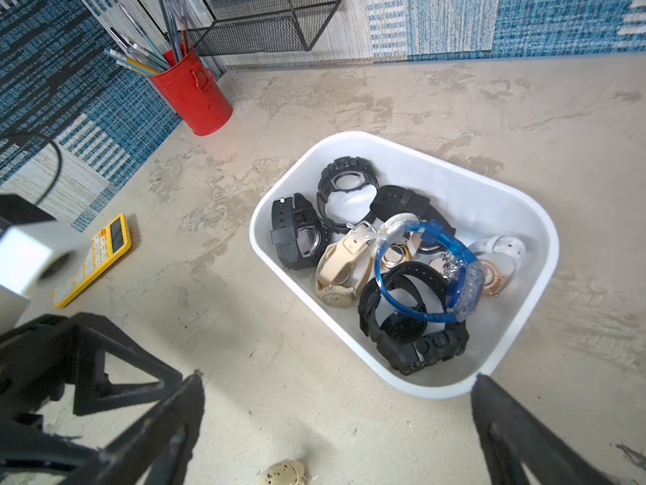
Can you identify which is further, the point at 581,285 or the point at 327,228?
the point at 327,228

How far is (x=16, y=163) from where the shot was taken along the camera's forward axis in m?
0.507

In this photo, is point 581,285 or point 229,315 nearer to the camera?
point 581,285

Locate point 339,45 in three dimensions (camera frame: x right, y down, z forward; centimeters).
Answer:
(3.3, -35.7, 52.4)

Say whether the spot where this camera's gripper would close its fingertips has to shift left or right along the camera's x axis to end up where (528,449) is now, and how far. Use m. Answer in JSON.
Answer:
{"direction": "right", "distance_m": 0.047}

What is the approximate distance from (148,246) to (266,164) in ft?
0.715

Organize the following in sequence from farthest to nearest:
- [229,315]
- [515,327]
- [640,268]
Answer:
1. [229,315]
2. [640,268]
3. [515,327]

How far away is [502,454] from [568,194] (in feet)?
0.893

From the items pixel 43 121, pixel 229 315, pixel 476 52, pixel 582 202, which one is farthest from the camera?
pixel 43 121

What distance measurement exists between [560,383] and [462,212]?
14.5cm

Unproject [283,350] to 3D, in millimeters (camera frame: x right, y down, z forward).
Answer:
(-39, 101, 279)

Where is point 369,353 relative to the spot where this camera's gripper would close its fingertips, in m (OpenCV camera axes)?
(0.026, 0.021, 0.089)

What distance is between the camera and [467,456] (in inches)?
7.49

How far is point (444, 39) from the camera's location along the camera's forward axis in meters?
0.427

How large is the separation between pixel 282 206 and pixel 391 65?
1.151 ft

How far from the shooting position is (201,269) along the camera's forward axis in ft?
1.235

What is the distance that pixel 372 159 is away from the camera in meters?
0.304

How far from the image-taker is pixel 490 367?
154 millimetres

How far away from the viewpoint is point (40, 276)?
0.509ft

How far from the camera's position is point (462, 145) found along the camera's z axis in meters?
0.326

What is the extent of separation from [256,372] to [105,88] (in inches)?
24.84

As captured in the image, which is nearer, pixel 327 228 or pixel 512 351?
pixel 512 351

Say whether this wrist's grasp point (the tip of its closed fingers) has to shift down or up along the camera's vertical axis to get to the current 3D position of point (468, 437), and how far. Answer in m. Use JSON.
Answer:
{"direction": "down", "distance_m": 0.084}

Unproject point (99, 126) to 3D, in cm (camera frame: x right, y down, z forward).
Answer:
(-45.6, -22.3, 58.3)

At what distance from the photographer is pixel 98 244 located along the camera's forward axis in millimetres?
462

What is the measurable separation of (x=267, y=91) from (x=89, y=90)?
0.345 m

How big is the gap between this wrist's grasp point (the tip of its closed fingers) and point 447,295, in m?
0.145
